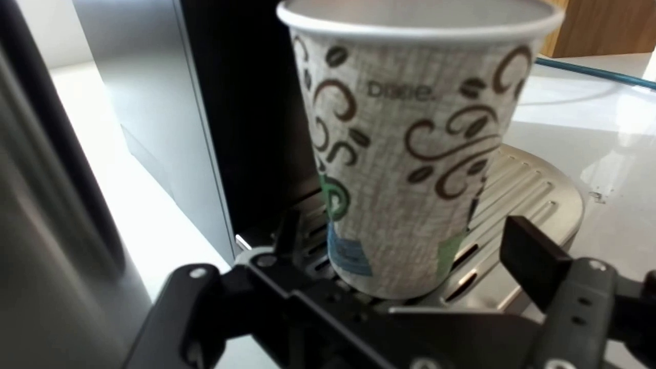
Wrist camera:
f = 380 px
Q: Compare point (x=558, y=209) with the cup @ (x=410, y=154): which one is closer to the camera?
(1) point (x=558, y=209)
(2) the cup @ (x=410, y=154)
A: 2
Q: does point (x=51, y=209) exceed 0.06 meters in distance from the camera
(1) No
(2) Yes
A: 2
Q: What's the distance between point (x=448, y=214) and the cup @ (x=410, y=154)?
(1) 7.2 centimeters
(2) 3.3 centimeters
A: 2
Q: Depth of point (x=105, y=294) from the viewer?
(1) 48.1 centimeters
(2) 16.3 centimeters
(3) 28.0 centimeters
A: 2
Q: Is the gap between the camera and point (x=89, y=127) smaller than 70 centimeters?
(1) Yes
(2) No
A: 1
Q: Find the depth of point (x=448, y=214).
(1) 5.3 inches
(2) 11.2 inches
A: 1
